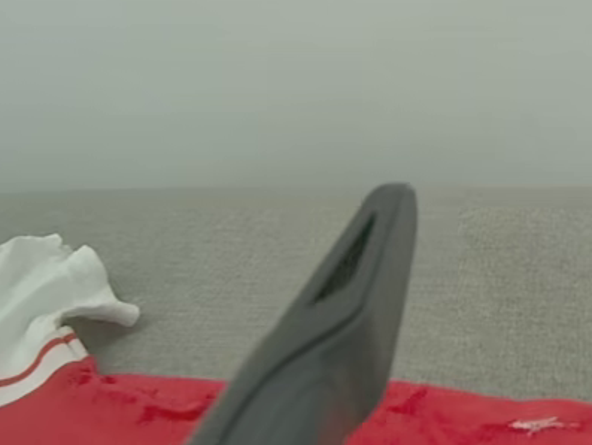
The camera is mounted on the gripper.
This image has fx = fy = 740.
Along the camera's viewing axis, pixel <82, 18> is 74.8 centimeters out.
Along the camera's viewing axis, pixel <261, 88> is 71.2 centimeters out.
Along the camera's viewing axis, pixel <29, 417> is 37.1 centimeters out.
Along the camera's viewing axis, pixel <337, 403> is 8.2 centimeters out.
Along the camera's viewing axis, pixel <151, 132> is 79.0 centimeters out.
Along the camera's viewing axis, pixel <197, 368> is 37.4 centimeters out.
